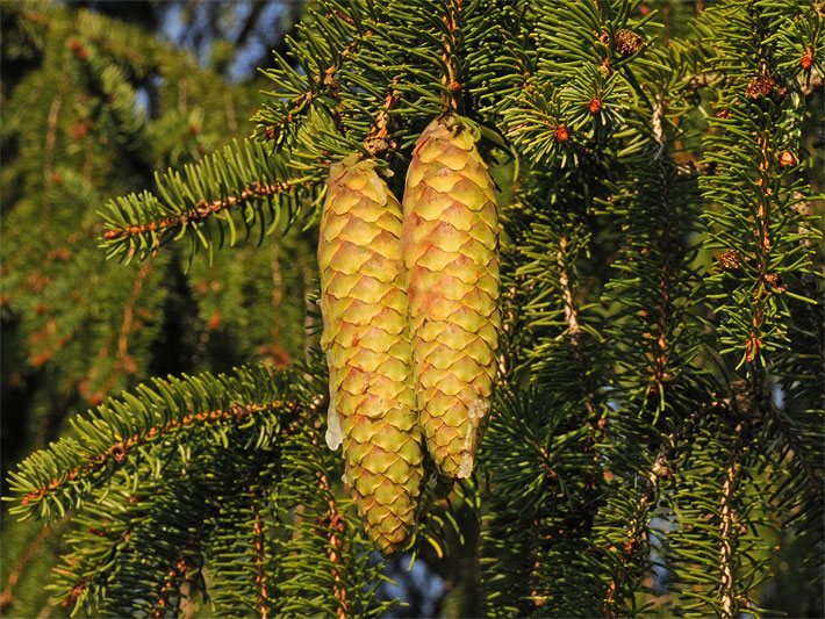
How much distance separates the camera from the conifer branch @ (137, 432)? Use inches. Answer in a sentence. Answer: Seen from the camera, the conifer branch @ (137, 432) lies at a depth of 17.7 inches.
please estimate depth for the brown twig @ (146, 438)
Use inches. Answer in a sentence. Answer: The depth at the brown twig @ (146, 438) is 17.8 inches.
